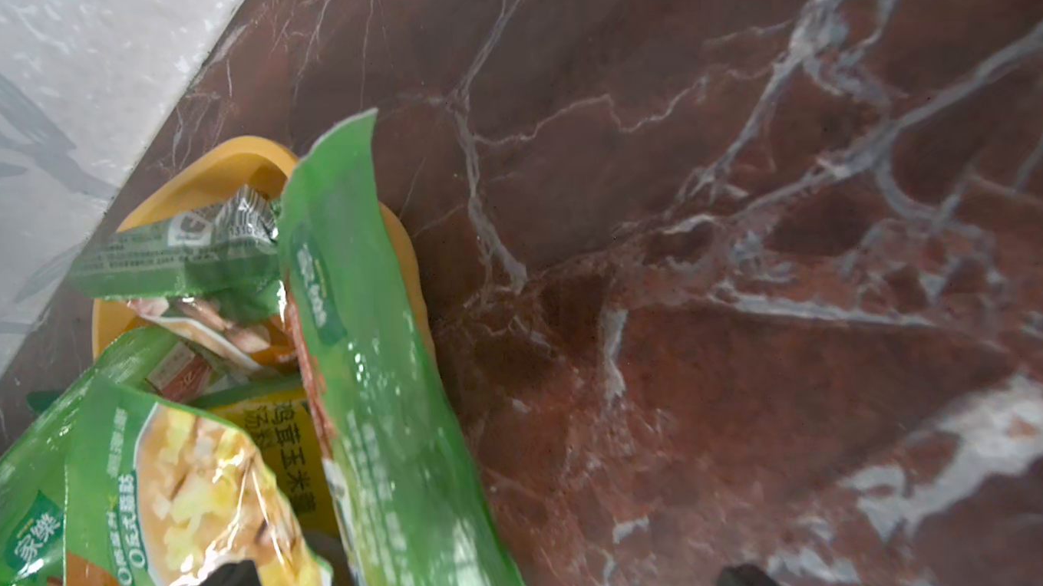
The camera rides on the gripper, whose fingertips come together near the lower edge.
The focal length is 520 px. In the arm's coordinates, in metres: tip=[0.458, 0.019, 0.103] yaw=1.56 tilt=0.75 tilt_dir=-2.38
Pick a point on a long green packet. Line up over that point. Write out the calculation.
Long green packet: pixel (394, 423)
Where the gripper would land: (498, 576)
Gap right in the picture: about -0.021 m
Gap up in the picture: about 0.026 m
Picture right, in the arm's axes = (cos(yaw), sin(yaw)) = (cos(1.56), sin(1.56)) = (0.011, 1.000)
Picture up, in the arm's axes = (-sin(yaw), cos(yaw)) = (-1.000, 0.011)
Move = gap right * picture right + gap up * picture up = -0.021 * (0.011, 1.000) + 0.026 * (-1.000, 0.011) = (-0.026, -0.021) m
Goal = tip + move = (0.458, 0.019) + (-0.026, -0.021) = (0.432, -0.002) m
Distance to move = sqrt((-0.026)^2 + (-0.021)^2) = 0.033 m
Lined up to begin with (within 0.02 m)? 0.033 >= 0.02, so no
